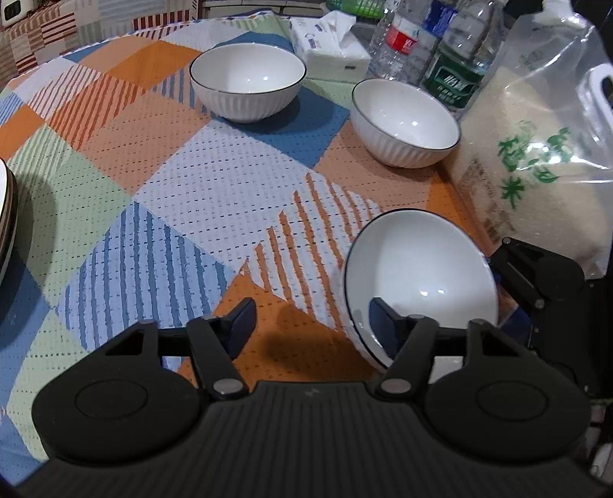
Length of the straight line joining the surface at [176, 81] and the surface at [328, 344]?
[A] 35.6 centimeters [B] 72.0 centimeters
A
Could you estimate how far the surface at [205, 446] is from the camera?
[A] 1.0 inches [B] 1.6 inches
B
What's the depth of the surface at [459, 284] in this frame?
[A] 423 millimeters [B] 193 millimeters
B
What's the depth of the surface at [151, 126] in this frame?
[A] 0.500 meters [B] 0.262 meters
B
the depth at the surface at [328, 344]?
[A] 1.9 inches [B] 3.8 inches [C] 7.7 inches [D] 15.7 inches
C
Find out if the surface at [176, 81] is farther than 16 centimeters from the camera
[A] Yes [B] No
A
